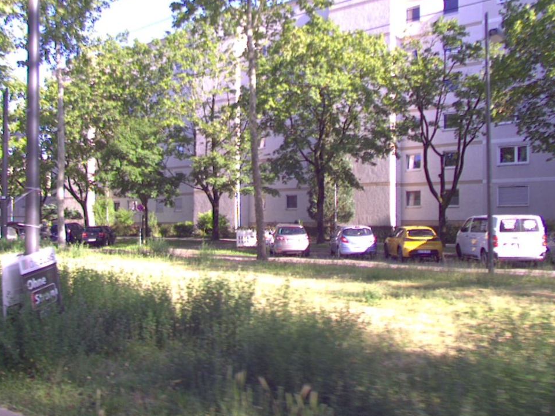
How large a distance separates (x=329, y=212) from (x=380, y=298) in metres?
32.5

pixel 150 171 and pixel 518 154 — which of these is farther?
pixel 518 154

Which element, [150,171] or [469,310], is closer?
[469,310]

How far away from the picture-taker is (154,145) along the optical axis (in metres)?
36.9

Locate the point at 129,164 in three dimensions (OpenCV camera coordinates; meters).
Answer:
(-9.61, -2.74, 37.15)

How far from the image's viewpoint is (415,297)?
373 inches

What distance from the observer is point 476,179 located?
4150 centimetres

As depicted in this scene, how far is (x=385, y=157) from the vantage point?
35.5 meters

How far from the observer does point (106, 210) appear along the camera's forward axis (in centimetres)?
6189

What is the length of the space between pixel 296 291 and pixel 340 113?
2982cm

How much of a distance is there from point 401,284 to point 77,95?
33.4 meters

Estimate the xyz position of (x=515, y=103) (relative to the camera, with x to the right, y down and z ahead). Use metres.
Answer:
(9.78, -4.18, 24.28)

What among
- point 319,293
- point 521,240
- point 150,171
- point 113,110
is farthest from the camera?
point 113,110

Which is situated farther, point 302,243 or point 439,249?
point 302,243

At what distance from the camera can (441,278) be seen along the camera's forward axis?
12419 mm

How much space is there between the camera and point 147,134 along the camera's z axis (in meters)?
36.0

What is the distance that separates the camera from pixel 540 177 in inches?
1538

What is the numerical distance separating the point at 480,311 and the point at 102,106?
114 ft

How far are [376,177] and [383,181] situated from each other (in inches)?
26.4

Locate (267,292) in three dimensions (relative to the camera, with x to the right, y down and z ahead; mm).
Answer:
(-193, 1477, 10368)

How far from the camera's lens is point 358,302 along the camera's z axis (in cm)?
917

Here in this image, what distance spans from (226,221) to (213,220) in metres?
1.28

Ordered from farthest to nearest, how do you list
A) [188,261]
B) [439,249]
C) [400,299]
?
[439,249] > [188,261] > [400,299]
